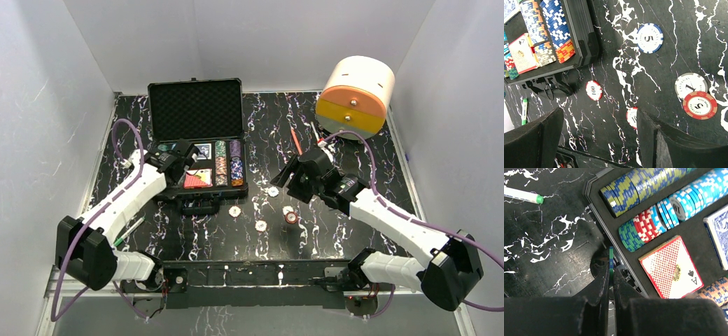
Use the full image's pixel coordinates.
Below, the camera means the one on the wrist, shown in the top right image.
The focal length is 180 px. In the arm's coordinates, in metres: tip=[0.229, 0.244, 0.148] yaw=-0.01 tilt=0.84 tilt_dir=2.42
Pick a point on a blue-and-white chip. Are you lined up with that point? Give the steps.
Blue-and-white chip: pixel (649, 38)
Going straight down, the gripper lands at: (663, 76)
Gap right in the picture: about -0.024 m
Gap up in the picture: about 0.051 m
Picture right, in the arm's axes = (cos(yaw), sin(yaw)) = (cos(-0.01), sin(-0.01)) = (1.000, -0.010)
Picture up, in the arm's axes = (-sin(yaw), cos(yaw)) = (0.010, 1.000)
Move = gap right * picture right + gap up * picture up = -0.024 * (1.000, -0.010) + 0.051 * (0.010, 1.000) = (-0.023, 0.051) m
Target = tip + move = (0.229, 0.244) + (-0.023, 0.051) = (0.206, 0.295) m
Length of the move = sqrt((-0.023)^2 + 0.051^2) = 0.056 m
Lined up (within 0.02 m)? 0.056 >= 0.02, so no
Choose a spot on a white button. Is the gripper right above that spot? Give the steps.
White button: pixel (691, 85)
Going straight down, the gripper lands at: (663, 76)
Gap right in the picture: about 0.038 m
Gap up in the picture: about -0.005 m
Picture right, in the arm's axes = (cos(yaw), sin(yaw)) = (cos(-0.01), sin(-0.01)) = (1.000, -0.010)
Picture up, in the arm's axes = (-sin(yaw), cos(yaw)) = (0.010, 1.000)
Move = gap right * picture right + gap up * picture up = 0.038 * (1.000, -0.010) + (-0.005) * (0.010, 1.000) = (0.038, -0.005) m
Target = tip + move = (0.229, 0.244) + (0.038, -0.005) = (0.267, 0.239) m
Length of the move = sqrt(0.038^2 + (-0.005)^2) = 0.038 m
Lined up (within 0.02 m)? 0.038 >= 0.02, so no
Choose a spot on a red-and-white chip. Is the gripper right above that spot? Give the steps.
Red-and-white chip: pixel (594, 90)
Going straight down, the gripper lands at: (663, 76)
Gap right in the picture: about -0.130 m
Gap up in the picture: about -0.050 m
Picture right, in the arm's axes = (cos(yaw), sin(yaw)) = (cos(-0.01), sin(-0.01)) = (1.000, -0.010)
Picture up, in the arm's axes = (-sin(yaw), cos(yaw)) = (0.010, 1.000)
Move = gap right * picture right + gap up * picture up = -0.130 * (1.000, -0.010) + (-0.050) * (0.010, 1.000) = (-0.131, -0.049) m
Target = tip + move = (0.229, 0.244) + (-0.131, -0.049) = (0.098, 0.195) m
Length of the move = sqrt((-0.131)^2 + (-0.049)^2) = 0.140 m
Lined up (within 0.02 m)? 0.140 >= 0.02, so no
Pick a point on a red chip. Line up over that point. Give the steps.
Red chip: pixel (700, 105)
Going straight down, the gripper lands at: (663, 76)
Gap right in the picture: about 0.053 m
Gap up in the picture: about -0.026 m
Picture right, in the arm's axes = (cos(yaw), sin(yaw)) = (cos(-0.01), sin(-0.01)) = (1.000, -0.010)
Picture up, in the arm's axes = (-sin(yaw), cos(yaw)) = (0.010, 1.000)
Move = gap right * picture right + gap up * picture up = 0.053 * (1.000, -0.010) + (-0.026) * (0.010, 1.000) = (0.053, -0.027) m
Target = tip + move = (0.229, 0.244) + (0.053, -0.027) = (0.282, 0.217) m
Length of the move = sqrt(0.053^2 + (-0.027)^2) = 0.059 m
Lined up before the move (within 0.02 m)? 0.059 >= 0.02, so no
